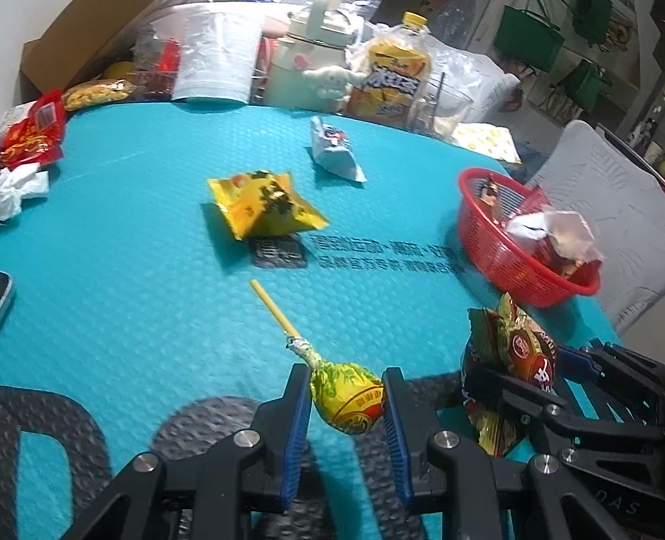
Q1. Tell me how far into the scene pixel (x=586, y=325) sits, measured from the camera. Give it in centimetres.
A1. About 29.1 centimetres from the camera.

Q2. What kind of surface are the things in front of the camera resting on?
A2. They are on a teal, textured covering with black printing on it.

Q3. Can you see whether pixel (x=121, y=286) or the lollipop @ (x=348, y=399) is farther from the camera?
A3. The farther one is pixel (x=121, y=286).

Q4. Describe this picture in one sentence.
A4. A black two-jawed gripper is at a wrapped lollipop above a teal mat, with snack packets, a red basket of wrappers and assorted containers around it.

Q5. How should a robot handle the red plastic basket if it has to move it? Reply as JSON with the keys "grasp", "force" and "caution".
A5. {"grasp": "pinch the rim from above", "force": "gentle but firm", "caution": "keep it level so the contents do not spill out"}

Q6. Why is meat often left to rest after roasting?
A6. Resting helps the meat hold on to its juices when it is cut.

